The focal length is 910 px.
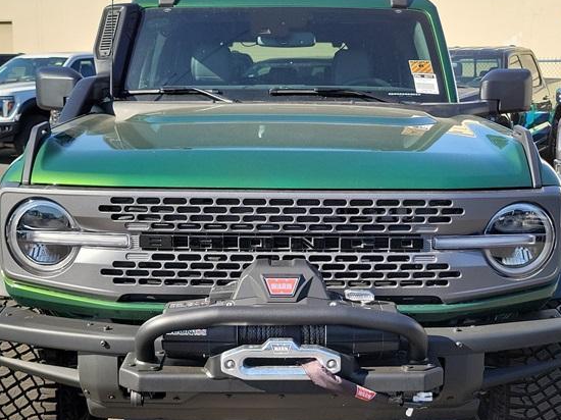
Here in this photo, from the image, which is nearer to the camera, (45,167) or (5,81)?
(45,167)

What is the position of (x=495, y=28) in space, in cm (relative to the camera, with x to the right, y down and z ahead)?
(715, -607, 3013)

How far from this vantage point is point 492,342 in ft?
9.50

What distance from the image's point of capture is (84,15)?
110 feet

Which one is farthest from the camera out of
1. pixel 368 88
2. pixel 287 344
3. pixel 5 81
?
pixel 5 81

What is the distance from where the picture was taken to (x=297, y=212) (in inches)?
113

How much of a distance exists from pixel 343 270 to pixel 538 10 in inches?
1118

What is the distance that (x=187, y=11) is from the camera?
4.74 m

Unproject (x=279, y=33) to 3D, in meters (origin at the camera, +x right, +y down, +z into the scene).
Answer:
(0.00, -0.91, 4.69)

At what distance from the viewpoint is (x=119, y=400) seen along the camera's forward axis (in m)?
2.91

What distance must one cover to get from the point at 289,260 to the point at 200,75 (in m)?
1.80

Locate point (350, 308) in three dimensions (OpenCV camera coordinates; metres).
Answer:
(0.21, 0.29, 2.66)

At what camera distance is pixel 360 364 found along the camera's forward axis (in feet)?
9.20

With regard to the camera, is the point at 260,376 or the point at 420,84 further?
the point at 420,84

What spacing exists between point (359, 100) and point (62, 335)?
2.00 meters

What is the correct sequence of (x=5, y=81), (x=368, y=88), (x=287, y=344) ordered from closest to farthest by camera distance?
(x=287, y=344), (x=368, y=88), (x=5, y=81)

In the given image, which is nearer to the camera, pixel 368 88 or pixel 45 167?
pixel 45 167

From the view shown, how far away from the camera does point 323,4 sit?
4.77 meters

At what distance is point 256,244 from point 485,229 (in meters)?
0.76

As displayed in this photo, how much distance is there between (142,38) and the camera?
4672 mm

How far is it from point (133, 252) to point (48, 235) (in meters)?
0.29

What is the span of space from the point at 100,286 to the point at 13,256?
0.32m

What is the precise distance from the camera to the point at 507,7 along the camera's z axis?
29.7 metres
